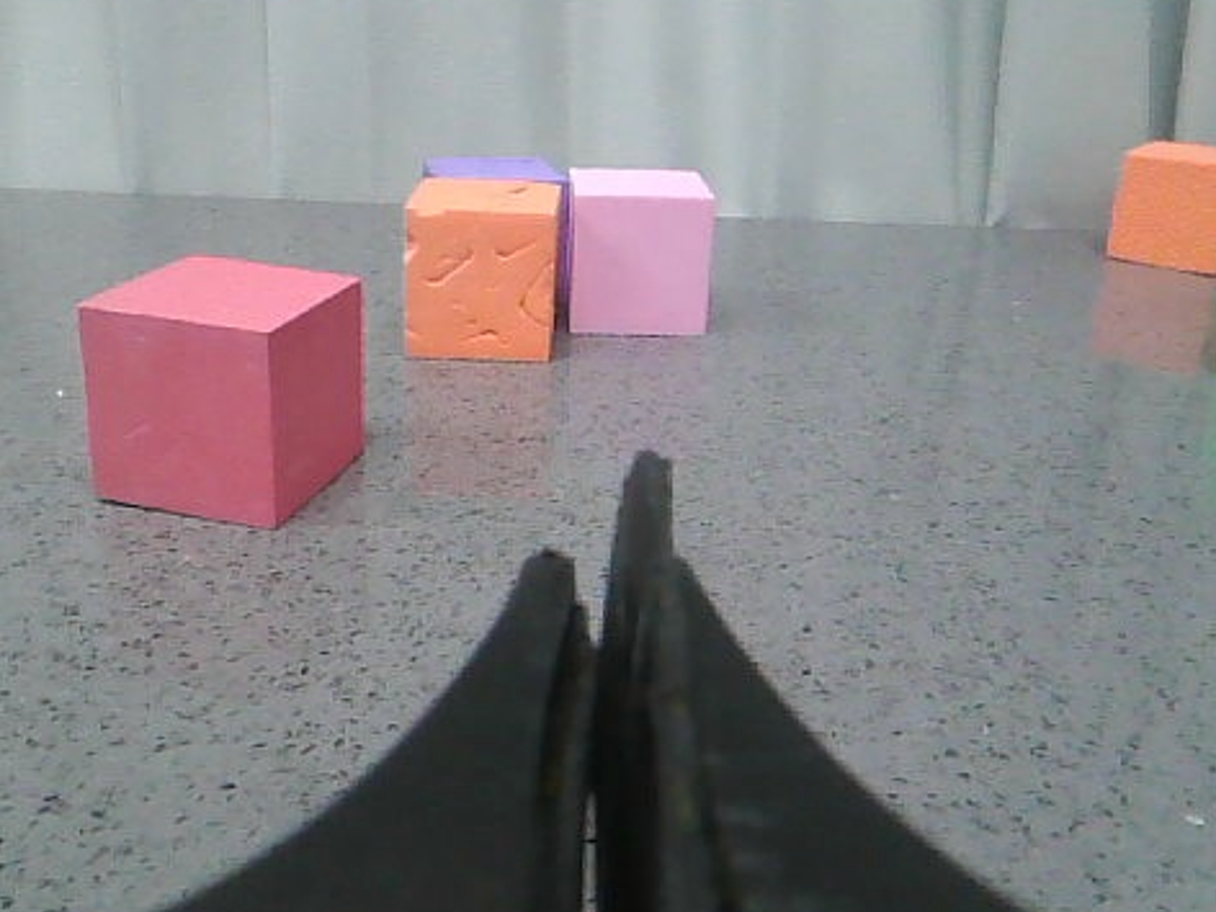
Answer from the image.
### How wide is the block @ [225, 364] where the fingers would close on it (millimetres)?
roughly 81mm

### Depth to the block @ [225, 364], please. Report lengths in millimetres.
roughly 353mm

